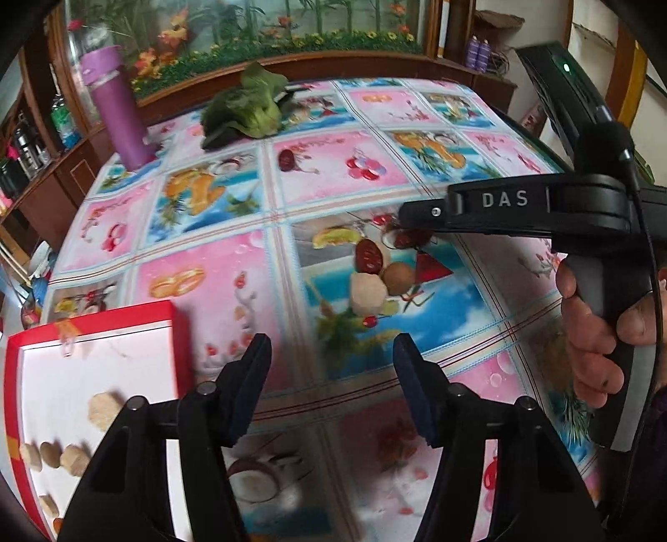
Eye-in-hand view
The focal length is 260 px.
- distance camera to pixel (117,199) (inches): 10
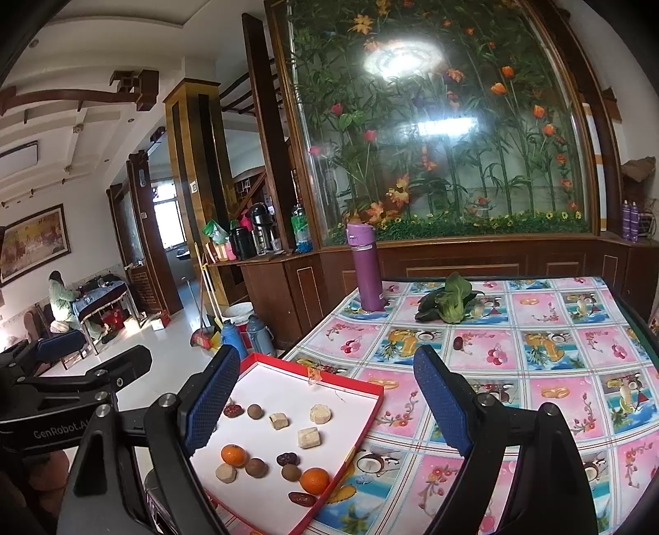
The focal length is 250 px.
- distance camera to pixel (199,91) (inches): 67
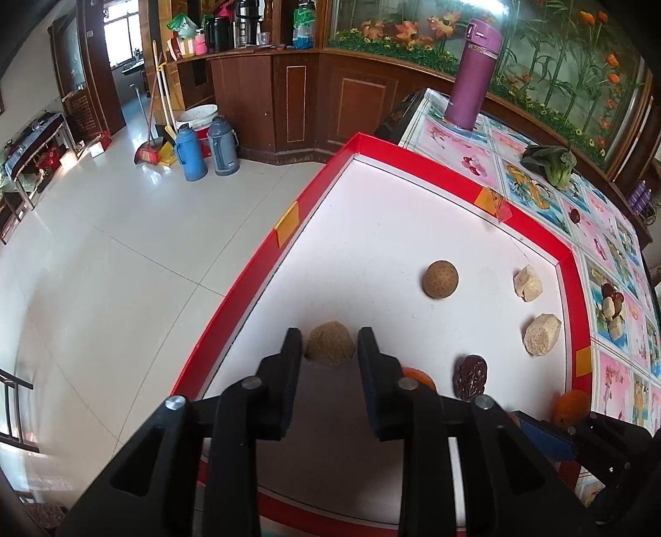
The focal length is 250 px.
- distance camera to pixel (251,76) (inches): 38
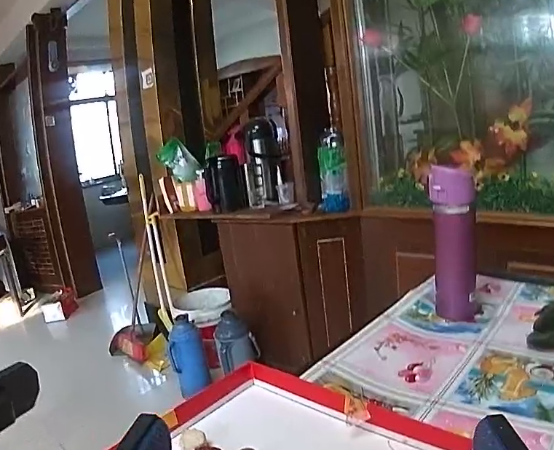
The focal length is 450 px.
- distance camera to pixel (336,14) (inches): 60
